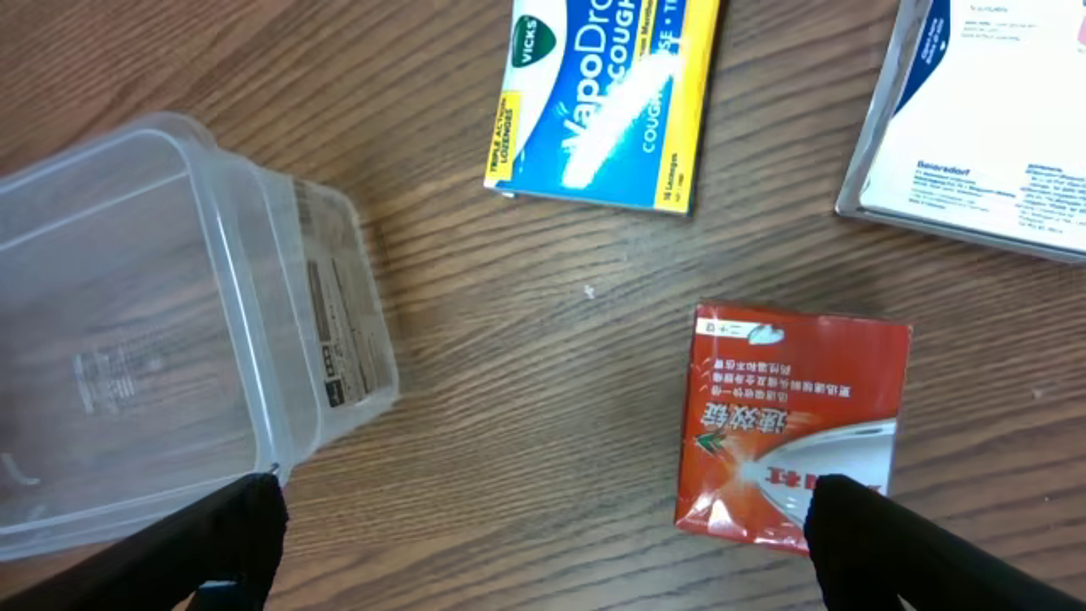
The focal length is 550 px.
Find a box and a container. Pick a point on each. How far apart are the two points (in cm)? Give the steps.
Box: at (798, 374), depth ≈ 19.4 cm
Container: at (197, 362), depth ≈ 30.4 cm
Difference in the image plane ≈ 28.1 cm
Depth difference = 30.4 − 19.4 = 11.0 cm
Total distance = √(difference in the image plane² + depth difference²) = √(28.1² + 11.0²) = 30.2 cm
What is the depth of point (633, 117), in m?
0.203
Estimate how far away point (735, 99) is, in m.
0.222
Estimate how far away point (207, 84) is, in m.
0.293
